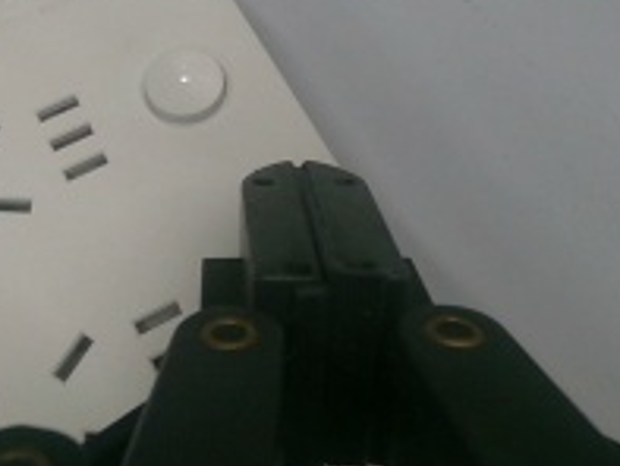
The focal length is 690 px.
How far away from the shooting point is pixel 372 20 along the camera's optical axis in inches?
6.55

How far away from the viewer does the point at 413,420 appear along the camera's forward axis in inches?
2.56

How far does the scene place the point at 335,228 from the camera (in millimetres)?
75

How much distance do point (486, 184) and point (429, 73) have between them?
2.9cm

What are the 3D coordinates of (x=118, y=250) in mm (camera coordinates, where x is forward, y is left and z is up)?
(109, 31, -3)

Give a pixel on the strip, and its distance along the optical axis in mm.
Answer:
[61,193], 111 mm

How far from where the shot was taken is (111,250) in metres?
0.11

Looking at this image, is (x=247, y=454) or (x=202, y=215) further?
(x=202, y=215)

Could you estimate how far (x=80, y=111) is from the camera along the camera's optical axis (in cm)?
11.6

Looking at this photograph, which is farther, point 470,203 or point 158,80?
point 470,203

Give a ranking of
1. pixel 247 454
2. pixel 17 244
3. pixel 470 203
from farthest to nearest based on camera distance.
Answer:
pixel 470 203 → pixel 17 244 → pixel 247 454

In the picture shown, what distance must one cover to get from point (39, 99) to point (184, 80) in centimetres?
2.6

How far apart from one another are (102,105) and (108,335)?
1.60 inches

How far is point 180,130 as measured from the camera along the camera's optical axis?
0.12 m

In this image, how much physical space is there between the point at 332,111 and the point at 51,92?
0.07 metres

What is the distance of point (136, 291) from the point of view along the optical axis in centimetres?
10.8

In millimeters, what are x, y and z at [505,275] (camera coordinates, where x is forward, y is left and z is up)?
(150, -40, -8)

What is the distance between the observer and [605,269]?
0.502ft

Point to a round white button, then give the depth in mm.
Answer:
(184, 86), 118 mm
